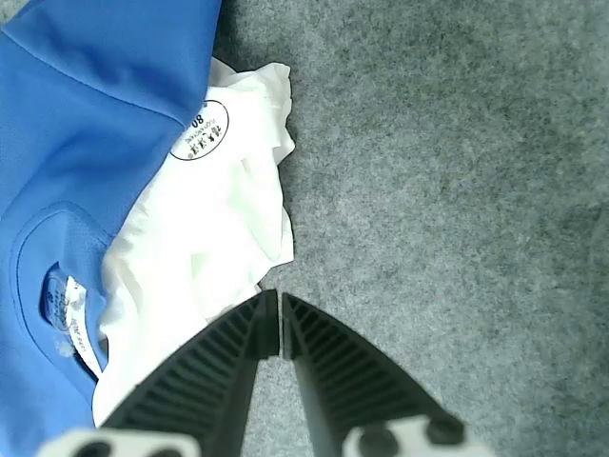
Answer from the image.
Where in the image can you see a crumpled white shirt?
206,239
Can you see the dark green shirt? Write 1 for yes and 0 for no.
0
